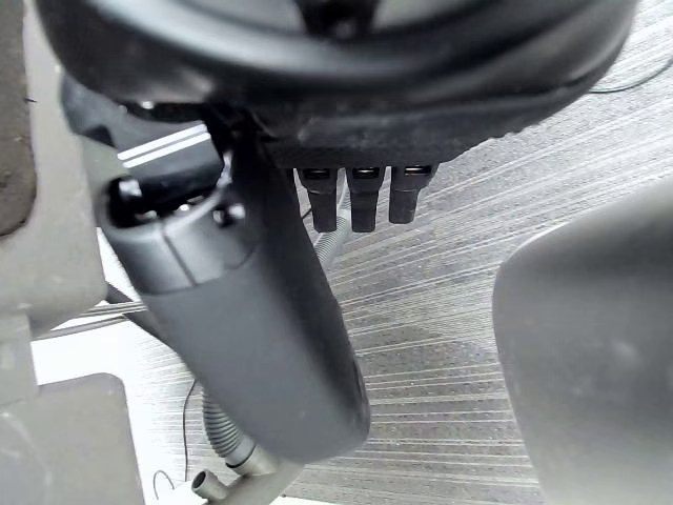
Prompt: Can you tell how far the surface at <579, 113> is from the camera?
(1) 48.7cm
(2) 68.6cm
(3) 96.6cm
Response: (1) 48.7cm

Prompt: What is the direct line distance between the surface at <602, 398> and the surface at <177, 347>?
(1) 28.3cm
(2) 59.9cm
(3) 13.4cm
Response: (3) 13.4cm

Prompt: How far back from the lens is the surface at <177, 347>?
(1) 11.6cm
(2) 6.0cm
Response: (2) 6.0cm

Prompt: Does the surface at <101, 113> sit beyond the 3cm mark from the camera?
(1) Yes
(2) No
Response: (1) Yes

